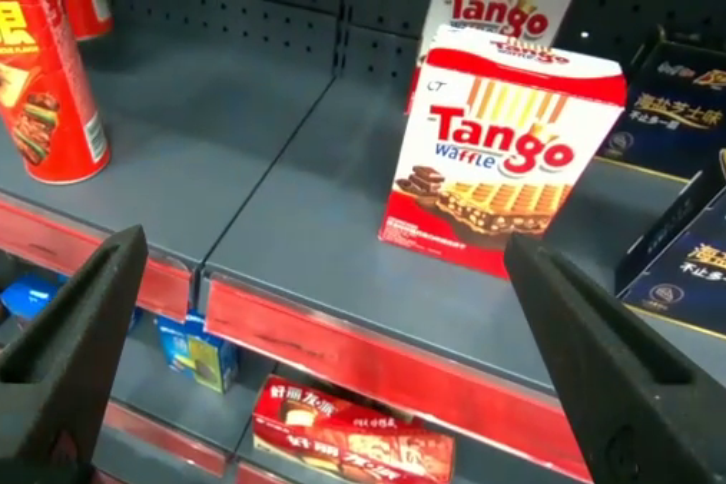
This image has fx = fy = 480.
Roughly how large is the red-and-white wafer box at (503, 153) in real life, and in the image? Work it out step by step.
Actual span: about 14.5 cm
Edge pixels: (471, 267), (535, 45)
Apparent span = sqrt((535 - 471)^2 + (267 - 45)^2) = 231 px
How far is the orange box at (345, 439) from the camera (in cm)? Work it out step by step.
Actual span: about 24.0 cm
Edge pixels: (256, 409), (451, 475)
Apparent span = sqrt((451 - 256)^2 + (475 - 409)^2) = 206 px
Depth = focal length * actual span / apparent span = 480 * 24.0 / 206 = 55.9 cm
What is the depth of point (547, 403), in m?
0.276
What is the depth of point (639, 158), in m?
0.421
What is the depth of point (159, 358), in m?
0.741
